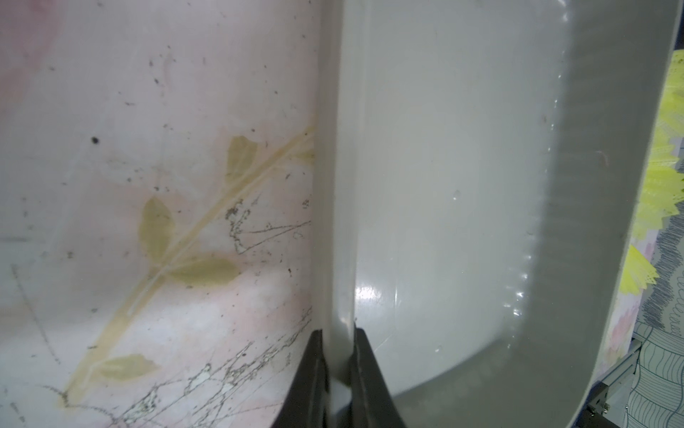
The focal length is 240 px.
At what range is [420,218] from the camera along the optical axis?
0.488 ft

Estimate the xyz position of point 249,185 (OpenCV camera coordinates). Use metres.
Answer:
(-0.042, -0.010, 0.115)

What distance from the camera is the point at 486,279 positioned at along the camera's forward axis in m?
0.190

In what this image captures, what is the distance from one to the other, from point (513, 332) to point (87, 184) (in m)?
0.306

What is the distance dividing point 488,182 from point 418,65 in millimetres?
94

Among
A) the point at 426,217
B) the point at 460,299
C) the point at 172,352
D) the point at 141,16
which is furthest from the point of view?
the point at 460,299

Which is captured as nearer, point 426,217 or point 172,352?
point 172,352

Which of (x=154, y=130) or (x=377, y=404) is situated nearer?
(x=377, y=404)

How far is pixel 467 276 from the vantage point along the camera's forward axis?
17.8 centimetres

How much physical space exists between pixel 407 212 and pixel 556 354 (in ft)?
0.618

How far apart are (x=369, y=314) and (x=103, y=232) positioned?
0.139 metres

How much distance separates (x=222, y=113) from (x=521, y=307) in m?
0.272

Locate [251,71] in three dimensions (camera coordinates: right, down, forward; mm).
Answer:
(-38, -58, 108)

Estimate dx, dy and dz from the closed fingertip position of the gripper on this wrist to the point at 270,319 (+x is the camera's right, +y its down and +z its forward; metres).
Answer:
(-0.036, 0.006, 0.036)

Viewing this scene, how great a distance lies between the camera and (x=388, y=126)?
0.133 meters

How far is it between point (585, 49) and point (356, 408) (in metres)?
0.264

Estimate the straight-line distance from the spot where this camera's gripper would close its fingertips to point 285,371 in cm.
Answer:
6.7

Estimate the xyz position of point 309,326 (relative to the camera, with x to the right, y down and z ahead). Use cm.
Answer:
(-1.7, 6.6, 14.3)

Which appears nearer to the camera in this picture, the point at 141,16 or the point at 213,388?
the point at 141,16

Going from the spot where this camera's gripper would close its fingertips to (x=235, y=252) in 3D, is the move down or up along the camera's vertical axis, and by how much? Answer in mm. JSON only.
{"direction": "up", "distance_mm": 30}

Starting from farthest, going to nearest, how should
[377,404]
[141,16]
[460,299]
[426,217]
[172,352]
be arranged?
[460,299]
[426,217]
[172,352]
[141,16]
[377,404]

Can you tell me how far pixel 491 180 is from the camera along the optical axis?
0.567 feet

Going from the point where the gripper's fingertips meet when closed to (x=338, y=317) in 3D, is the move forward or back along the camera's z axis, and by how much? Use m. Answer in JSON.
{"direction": "back", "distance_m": 0.017}

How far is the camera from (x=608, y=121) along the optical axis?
0.173m

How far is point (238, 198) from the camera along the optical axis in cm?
11.4

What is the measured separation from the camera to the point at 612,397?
0.466 meters

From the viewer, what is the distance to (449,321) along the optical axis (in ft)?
0.585
